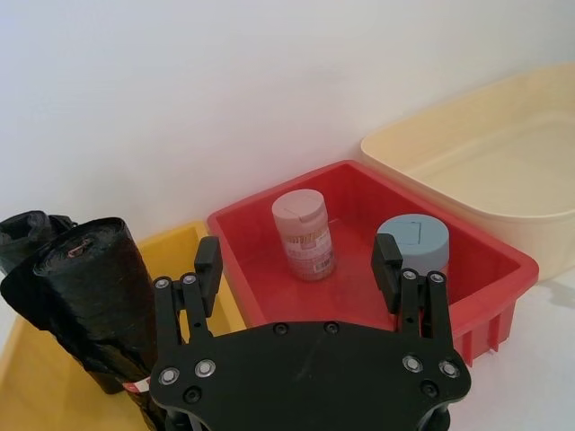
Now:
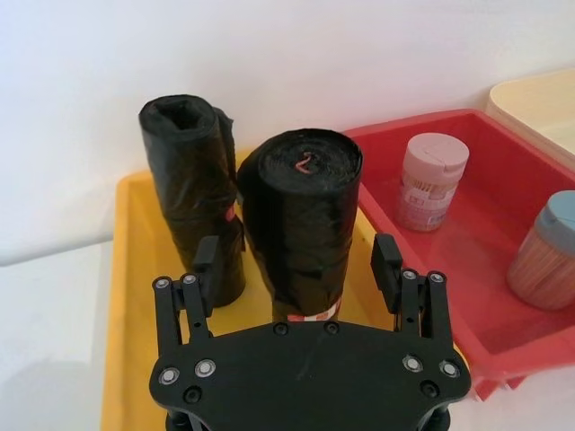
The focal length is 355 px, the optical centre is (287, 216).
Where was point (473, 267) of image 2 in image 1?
[360, 303]
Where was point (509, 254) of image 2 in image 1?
hidden
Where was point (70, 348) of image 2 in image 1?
out of view
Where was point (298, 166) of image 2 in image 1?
[70, 253]
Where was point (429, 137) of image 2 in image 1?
[291, 195]
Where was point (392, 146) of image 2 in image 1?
hidden
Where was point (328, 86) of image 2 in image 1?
[200, 172]
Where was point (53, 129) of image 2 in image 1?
out of view
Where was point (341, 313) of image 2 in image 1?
hidden
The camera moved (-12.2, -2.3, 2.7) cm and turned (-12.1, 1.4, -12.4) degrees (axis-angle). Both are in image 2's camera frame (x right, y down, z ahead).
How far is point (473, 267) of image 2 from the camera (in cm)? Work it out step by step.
Same point in image 1: (360, 303)
Lens distortion: small
Without the rotation = (360, 303) rotated by (12.1, -1.4, 12.4) degrees = (337, 239)
Parallax in x = 337 − 473 = -136 px
Pixels from centre = 337 − 287 = 50 px
Depth = (focal length × move right − pixels from centre × move ahead) ÷ parallax = (355 × (-12.2) − 50 × 2.7) ÷ (-136) = (-4331 − 135) ÷ (-136) = -4466 ÷ (-136) = 32.8 cm
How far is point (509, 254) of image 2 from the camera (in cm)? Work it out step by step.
Same point in image 1: hidden, so can't triangulate
Estimated depth ≈ 33.3 cm
